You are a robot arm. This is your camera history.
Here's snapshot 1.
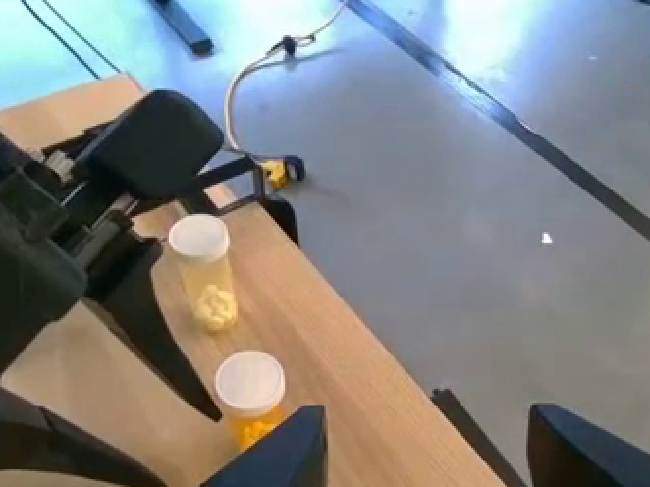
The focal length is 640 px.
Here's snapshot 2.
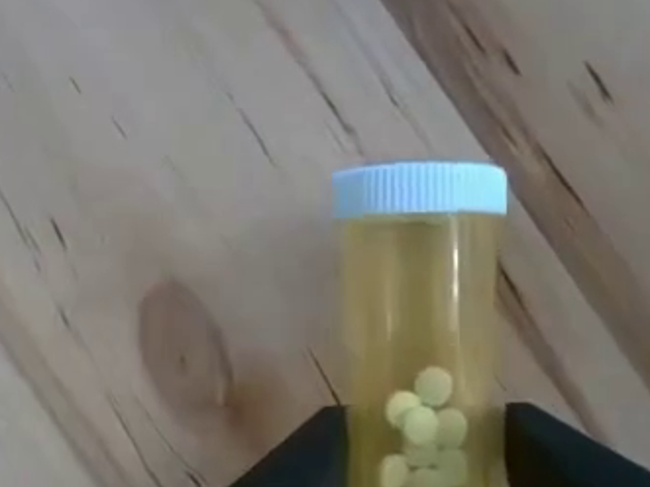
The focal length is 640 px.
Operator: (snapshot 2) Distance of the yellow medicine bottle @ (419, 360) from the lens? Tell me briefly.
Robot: The yellow medicine bottle @ (419, 360) has a depth from the camera of 0.092 meters.
